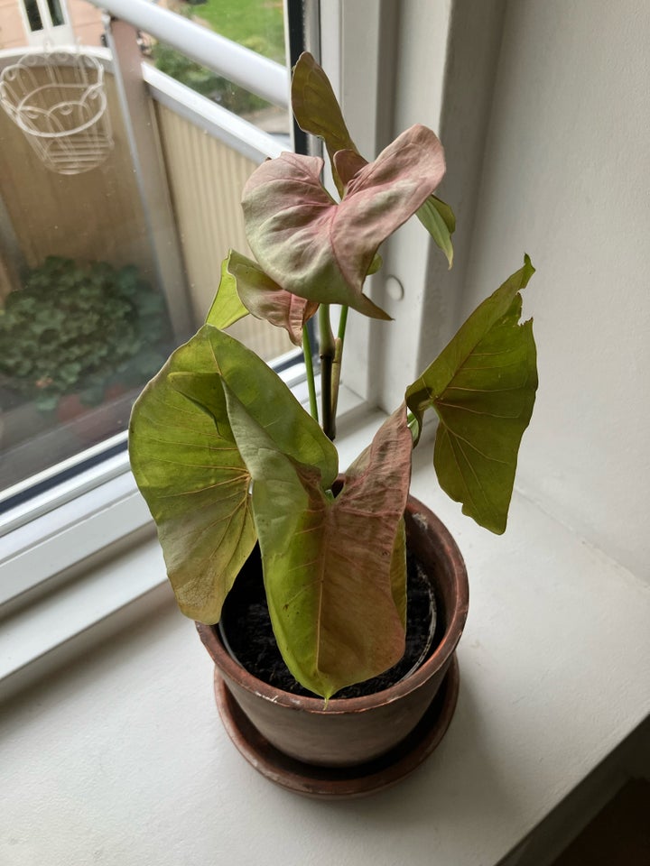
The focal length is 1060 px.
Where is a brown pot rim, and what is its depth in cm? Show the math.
Position in the image: (372, 698)
Endpoints: (253, 693), (467, 595)
Size in the image = √((467 - 253)² + (693 - 595)²) = 235 px
True size ≈ 12.0 cm
Depth = focal length · true size / size in the image = 1060 · 12.0 / 235 = 54.1 cm
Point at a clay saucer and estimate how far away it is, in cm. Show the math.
Position in the image: (341, 776)
Endpoints: (244, 756), (441, 740)
Size in the image = √((441 - 244)² + (756 - 740)²) = 198 px
True size ≈ 11.6 cm
Depth = focal length · true size / size in the image = 1060 · 11.6 / 198 = 62.1 cm
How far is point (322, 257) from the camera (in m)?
0.400
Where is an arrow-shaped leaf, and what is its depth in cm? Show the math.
Position in the image: (329, 555)
Endpoints: (228, 390), (345, 685)
Size in the image = √((345 - 228)² + (685 - 390)²) = 317 px
True size ≈ 13.2 cm
Depth = focal length · true size / size in the image = 1060 · 13.2 / 317 = 44.1 cm
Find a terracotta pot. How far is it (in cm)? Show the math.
Position in the image: (365, 713)
Endpoints: (251, 760), (465, 586)
Size in the image = √((465 - 251)² + (760 - 586)²) = 276 px
True size ≈ 14.5 cm
Depth = focal length · true size / size in the image = 1060 · 14.5 / 276 = 55.7 cm
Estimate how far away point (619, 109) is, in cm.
57.9
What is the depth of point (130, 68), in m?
0.687
